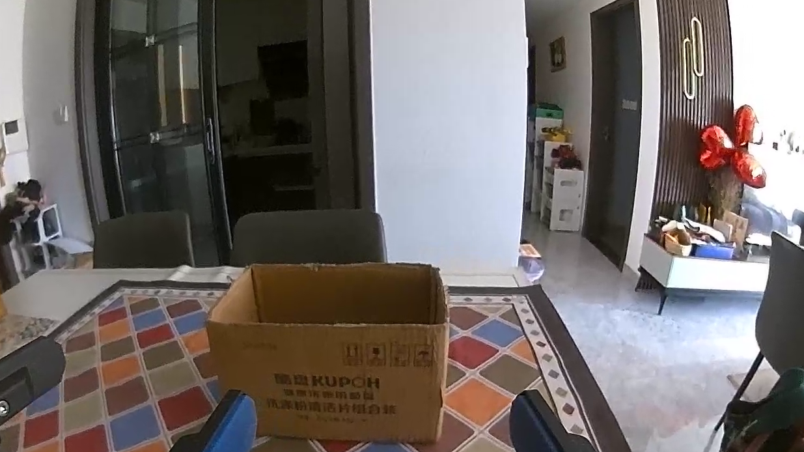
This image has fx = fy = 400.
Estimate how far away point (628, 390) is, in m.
1.477
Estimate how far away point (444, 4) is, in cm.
123.1
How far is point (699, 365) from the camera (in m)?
1.541
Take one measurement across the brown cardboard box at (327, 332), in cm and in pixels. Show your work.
Physical size ≈ 20.1 cm
Edge pixels: (325, 438), (329, 265)
Apparent size = √((329 − 325)² + (438 − 265)²) = 173 px
